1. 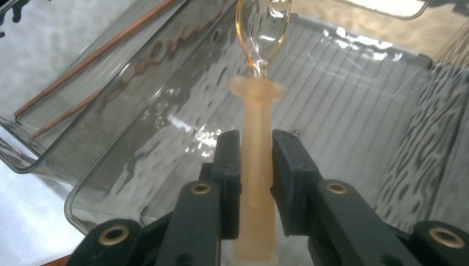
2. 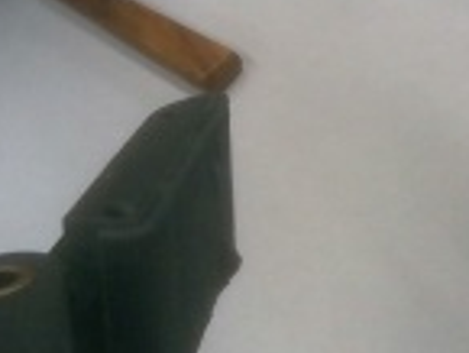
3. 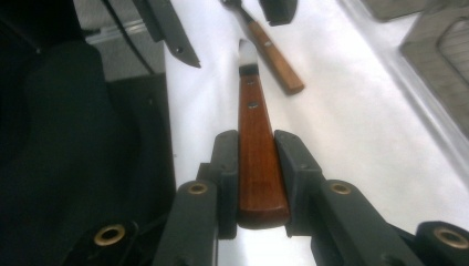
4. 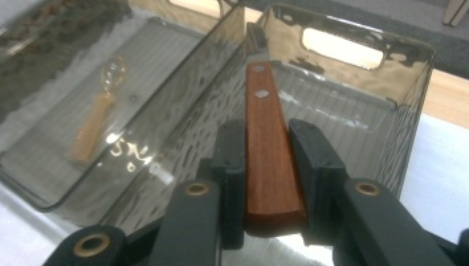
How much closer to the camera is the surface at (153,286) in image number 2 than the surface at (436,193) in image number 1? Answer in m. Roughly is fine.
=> 0.03 metres
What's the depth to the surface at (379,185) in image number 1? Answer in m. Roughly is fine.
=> approximately 0.18 metres
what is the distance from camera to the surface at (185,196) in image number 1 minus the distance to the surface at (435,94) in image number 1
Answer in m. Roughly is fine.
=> approximately -0.10 metres
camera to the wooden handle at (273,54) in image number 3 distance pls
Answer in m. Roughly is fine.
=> approximately 0.24 metres
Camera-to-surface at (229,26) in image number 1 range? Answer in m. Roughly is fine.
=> approximately 0.18 metres
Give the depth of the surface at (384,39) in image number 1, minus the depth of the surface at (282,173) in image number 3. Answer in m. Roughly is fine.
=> 0.14 metres
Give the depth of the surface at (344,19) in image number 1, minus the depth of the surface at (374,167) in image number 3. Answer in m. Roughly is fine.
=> 0.04 metres
